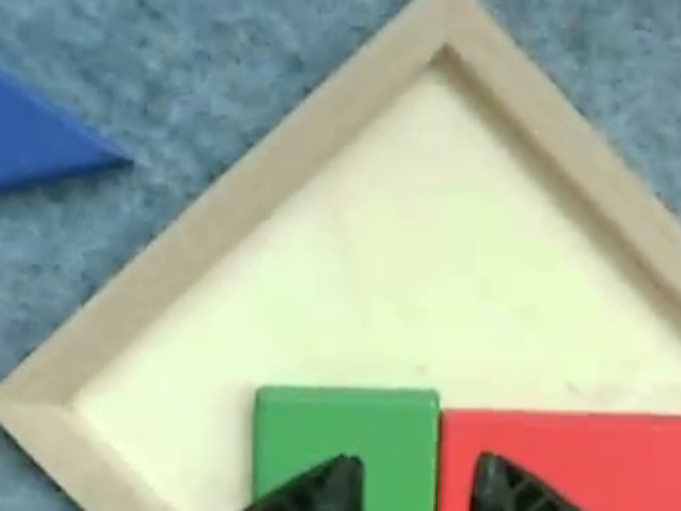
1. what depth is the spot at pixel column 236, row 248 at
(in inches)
7 in
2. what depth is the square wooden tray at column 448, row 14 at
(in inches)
7 in
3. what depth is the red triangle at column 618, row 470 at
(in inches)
7 in
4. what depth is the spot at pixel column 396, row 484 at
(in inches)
7 in
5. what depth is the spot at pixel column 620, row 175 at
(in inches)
7 in
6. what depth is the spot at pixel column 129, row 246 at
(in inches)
7 in
